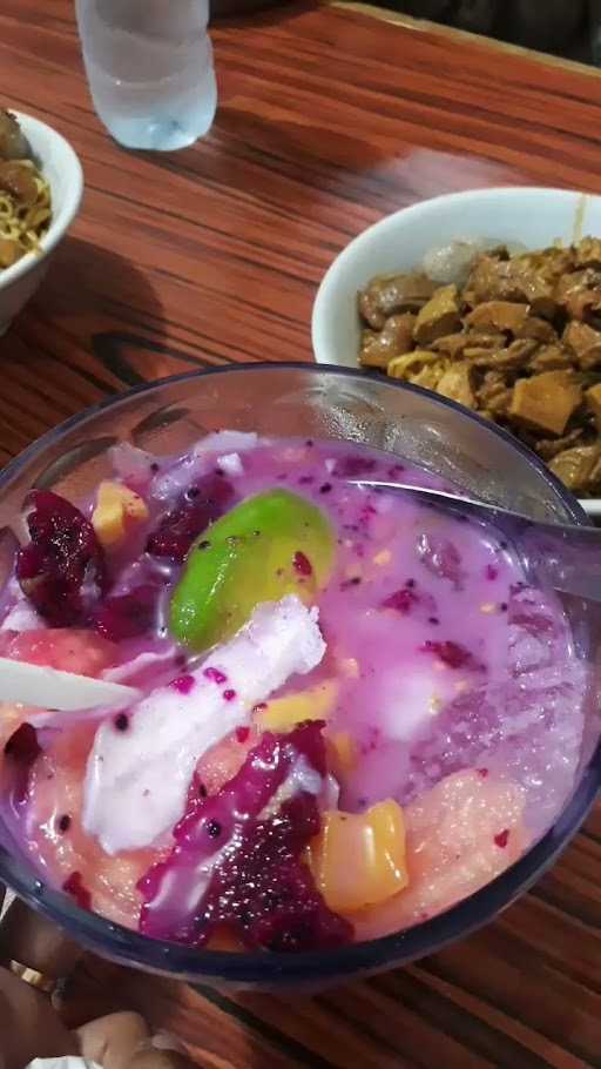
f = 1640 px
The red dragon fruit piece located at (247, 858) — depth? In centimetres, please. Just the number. 33.6
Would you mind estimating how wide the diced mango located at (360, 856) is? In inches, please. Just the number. 0.8
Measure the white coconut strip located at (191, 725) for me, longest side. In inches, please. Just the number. 2.7
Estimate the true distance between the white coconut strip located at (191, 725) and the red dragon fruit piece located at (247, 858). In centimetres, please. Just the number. 3.8
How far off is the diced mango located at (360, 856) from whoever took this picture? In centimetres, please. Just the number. 33.6
